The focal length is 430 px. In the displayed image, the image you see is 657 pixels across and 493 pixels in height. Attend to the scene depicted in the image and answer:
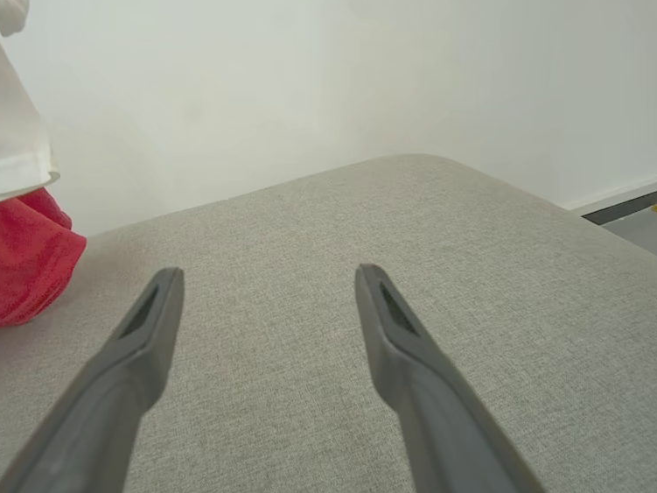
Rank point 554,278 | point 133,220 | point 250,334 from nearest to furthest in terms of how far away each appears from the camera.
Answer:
1. point 250,334
2. point 554,278
3. point 133,220

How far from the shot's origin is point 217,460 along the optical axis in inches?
7.74

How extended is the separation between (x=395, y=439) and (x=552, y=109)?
2.367 feet

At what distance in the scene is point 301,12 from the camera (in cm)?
57.6

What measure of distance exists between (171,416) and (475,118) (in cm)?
66.2

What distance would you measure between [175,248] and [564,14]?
0.69 metres

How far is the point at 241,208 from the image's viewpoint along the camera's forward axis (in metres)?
0.45

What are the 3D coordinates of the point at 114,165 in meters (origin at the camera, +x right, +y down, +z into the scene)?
(-0.297, -0.113, 0.573)

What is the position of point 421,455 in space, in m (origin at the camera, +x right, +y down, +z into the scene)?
(0.015, 0.035, 0.070)

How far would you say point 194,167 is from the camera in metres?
0.61

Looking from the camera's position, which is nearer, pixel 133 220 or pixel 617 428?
pixel 617 428

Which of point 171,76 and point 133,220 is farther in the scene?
point 133,220

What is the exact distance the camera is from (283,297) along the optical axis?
0.29 metres

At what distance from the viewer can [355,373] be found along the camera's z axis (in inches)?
9.26

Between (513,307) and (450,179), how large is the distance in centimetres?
21.6

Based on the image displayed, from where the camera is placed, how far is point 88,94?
53.0 centimetres

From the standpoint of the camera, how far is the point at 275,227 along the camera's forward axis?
388 millimetres

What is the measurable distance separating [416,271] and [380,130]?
417 millimetres

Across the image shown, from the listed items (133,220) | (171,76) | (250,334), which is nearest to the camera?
(250,334)

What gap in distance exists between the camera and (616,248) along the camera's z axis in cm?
31.4

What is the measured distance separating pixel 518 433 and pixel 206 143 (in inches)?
21.02

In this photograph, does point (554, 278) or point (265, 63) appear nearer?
point (554, 278)

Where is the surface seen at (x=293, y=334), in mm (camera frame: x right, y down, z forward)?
(-21, 55, 262)
